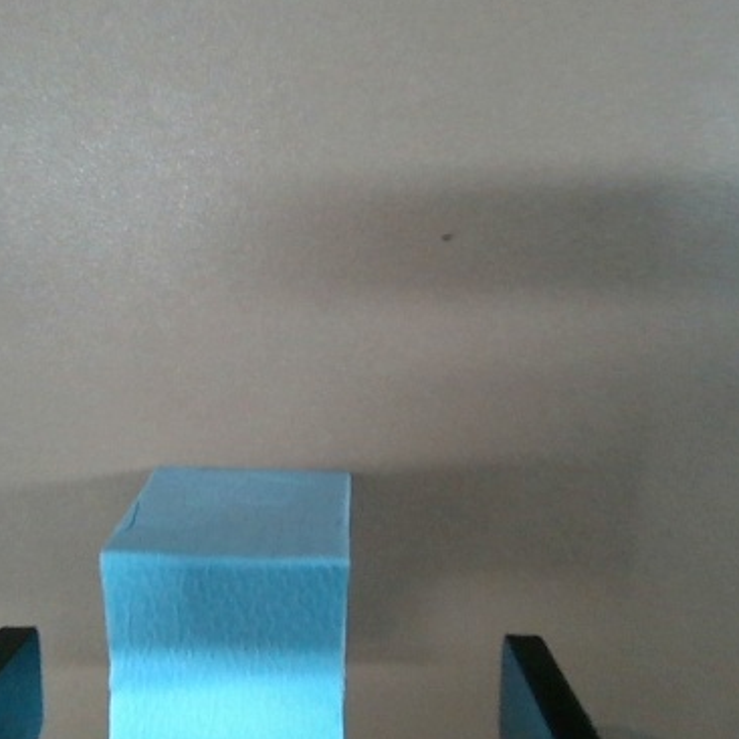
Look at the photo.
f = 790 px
Tell me whether the hand should shift up or down, as the wrist camera sees it, to point at the blue block near (227, 562). -> up
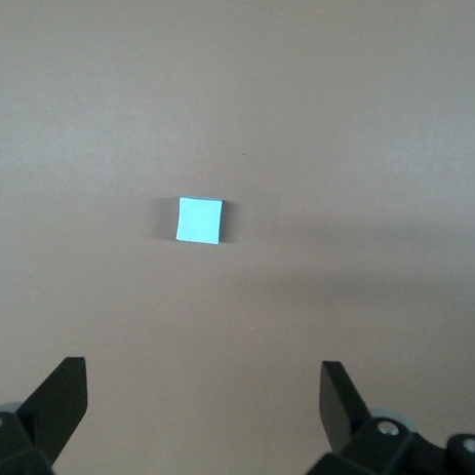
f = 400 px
Tell me whether the hand should shift up or down, as the wrist camera sees it, to point at the blue block near (199, 221). -> up
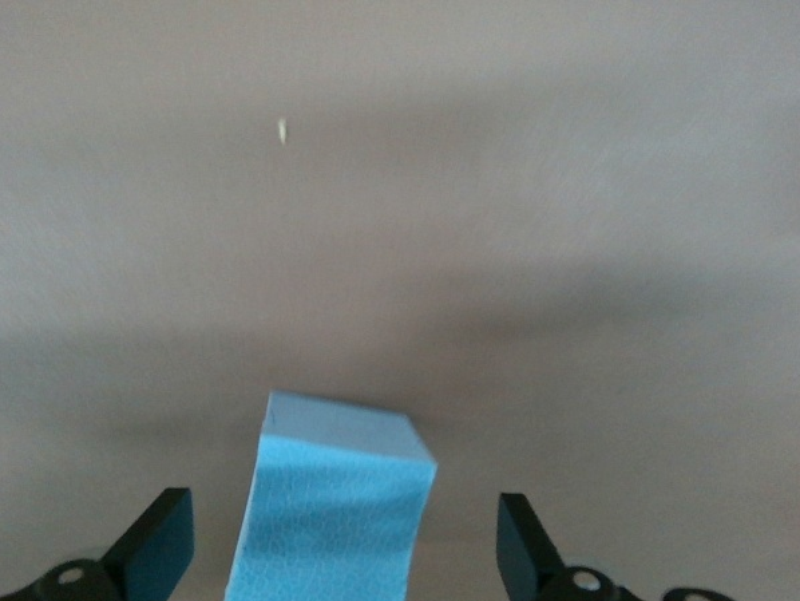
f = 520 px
Tell me whether the hand should shift up or down, as the wrist camera sees it, to point at the blue block near (343, 478). -> up
